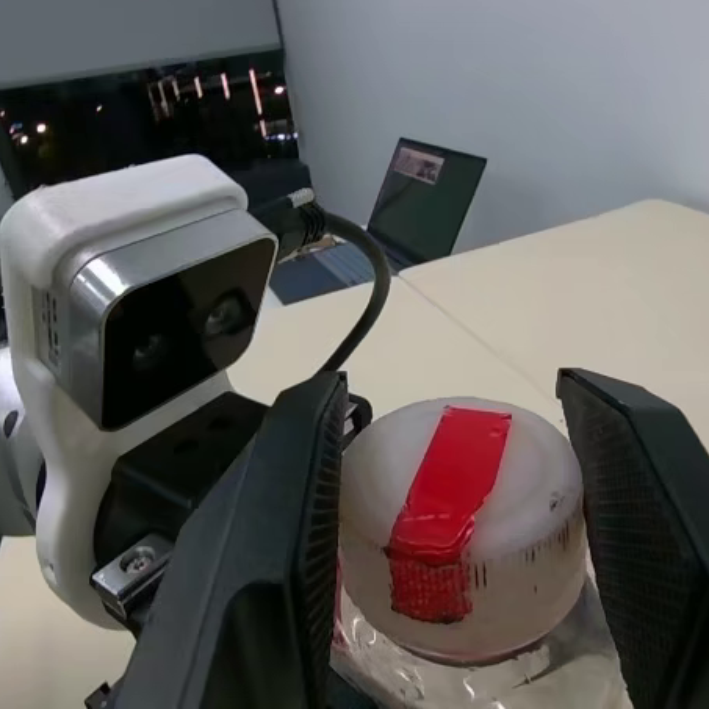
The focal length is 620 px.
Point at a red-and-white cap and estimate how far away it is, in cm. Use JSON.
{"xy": [453, 521], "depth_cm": 8.3}
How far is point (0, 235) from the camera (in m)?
0.118
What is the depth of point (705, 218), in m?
0.737
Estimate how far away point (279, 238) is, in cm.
14.3
